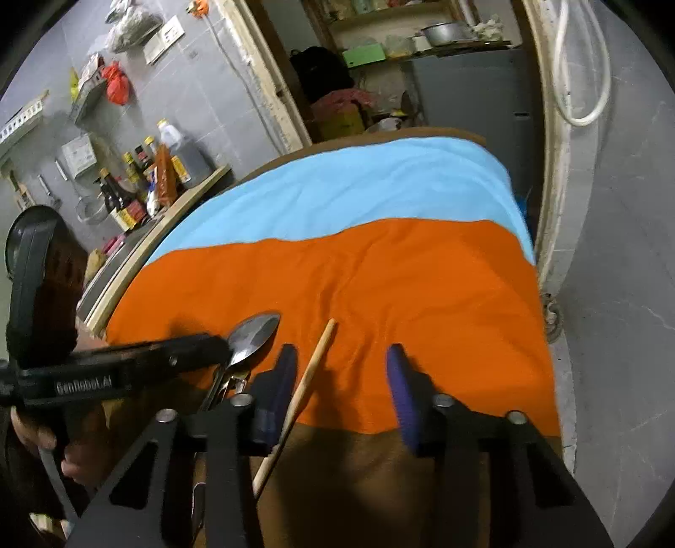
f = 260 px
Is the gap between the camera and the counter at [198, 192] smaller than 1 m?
Yes
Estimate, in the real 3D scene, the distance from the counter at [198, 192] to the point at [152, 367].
About 0.627 m
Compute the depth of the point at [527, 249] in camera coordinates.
About 0.171 m
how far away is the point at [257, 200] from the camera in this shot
About 0.297 m
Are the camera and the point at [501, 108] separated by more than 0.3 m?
Yes
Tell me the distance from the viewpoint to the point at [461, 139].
About 0.243 m
